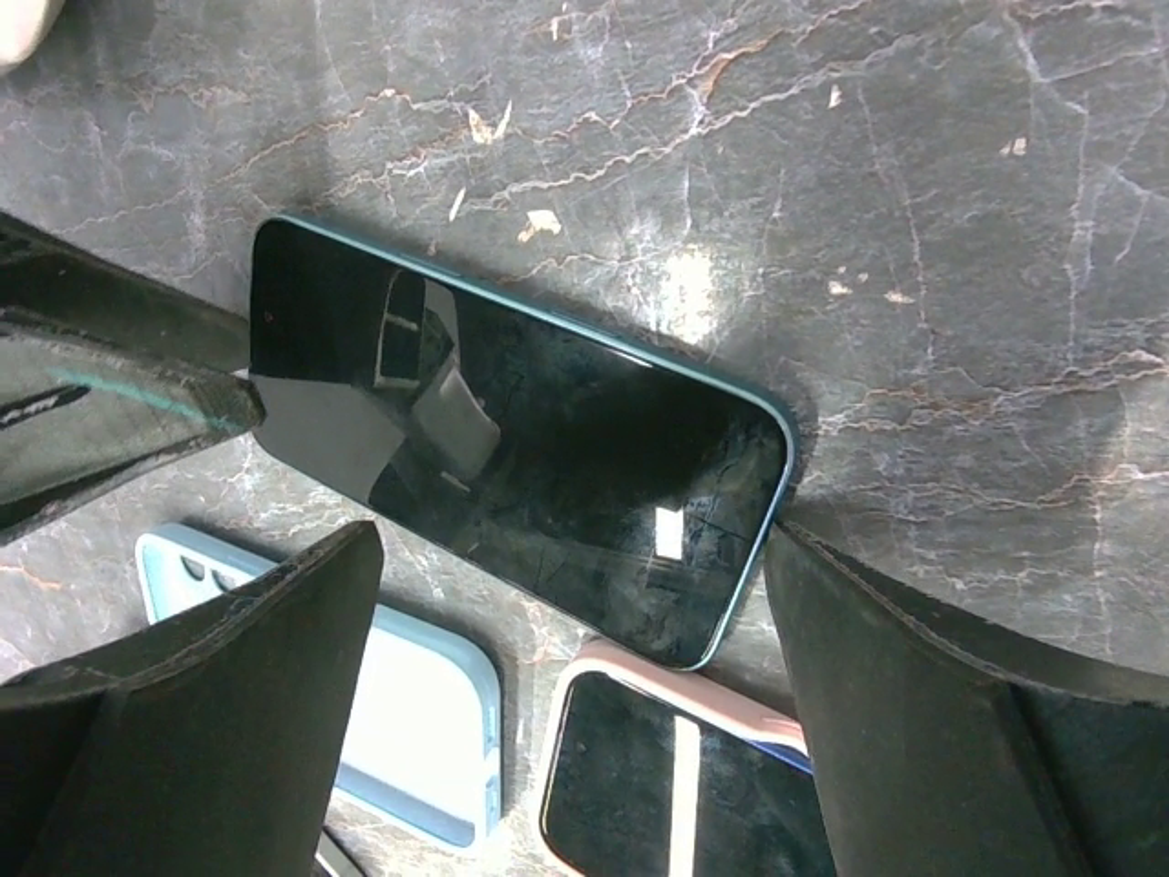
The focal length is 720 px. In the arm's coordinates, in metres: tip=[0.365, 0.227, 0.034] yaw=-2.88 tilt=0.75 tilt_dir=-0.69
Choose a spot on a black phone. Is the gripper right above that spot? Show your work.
Black phone: at (594, 470)
Where the gripper would land: (606, 514)
Offset right in the image: about -0.003 m
Offset up in the image: about 0.010 m
Image right, in the arm's axes = (cos(yaw), sin(yaw)) = (cos(-2.88), sin(-2.88)) = (-0.966, -0.259)
Image up, in the arm's axes = (-sin(yaw), cos(yaw)) = (0.259, -0.966)
Move = offset right * image right + offset up * image up = -0.003 * (-0.966, -0.259) + 0.010 * (0.259, -0.966) = (0.005, -0.009) m
Target = tip + move = (0.365, 0.227) + (0.005, -0.009) = (0.370, 0.218) m
Distance to move = sqrt(0.005^2 + (-0.009)^2) = 0.010 m
Lined up (within 0.02 m)? 0.010 < 0.02, so yes
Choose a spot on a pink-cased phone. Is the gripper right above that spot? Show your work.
Pink-cased phone: at (691, 693)
Where the gripper would land: (606, 514)
Offset right in the image: about 0.022 m
Offset up in the image: about -0.040 m
Image right, in the arm's axes = (cos(yaw), sin(yaw)) = (cos(-2.88), sin(-2.88)) = (-0.966, -0.259)
Image up, in the arm's axes = (-sin(yaw), cos(yaw)) = (0.259, -0.966)
Move = offset right * image right + offset up * image up = 0.022 * (-0.966, -0.259) + (-0.040) * (0.259, -0.966) = (-0.032, 0.033) m
Target = tip + move = (0.365, 0.227) + (-0.032, 0.033) = (0.333, 0.260) m
Distance to move = sqrt((-0.032)^2 + 0.033^2) = 0.046 m
Lined up (within 0.02 m)? 0.046 >= 0.02, so no
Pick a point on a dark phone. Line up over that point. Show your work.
Dark phone: at (654, 793)
Where the gripper would land: (606, 514)
Offset right in the image: about 0.014 m
Offset up in the image: about -0.070 m
Image right, in the arm's axes = (cos(yaw), sin(yaw)) = (cos(-2.88), sin(-2.88)) = (-0.966, -0.259)
Image up, in the arm's axes = (-sin(yaw), cos(yaw)) = (0.259, -0.966)
Move = offset right * image right + offset up * image up = 0.014 * (-0.966, -0.259) + (-0.070) * (0.259, -0.966) = (-0.032, 0.064) m
Target = tip + move = (0.365, 0.227) + (-0.032, 0.064) = (0.333, 0.291) m
Distance to move = sqrt((-0.032)^2 + 0.064^2) = 0.072 m
Lined up to begin with (within 0.02 m)? 0.072 >= 0.02, so no
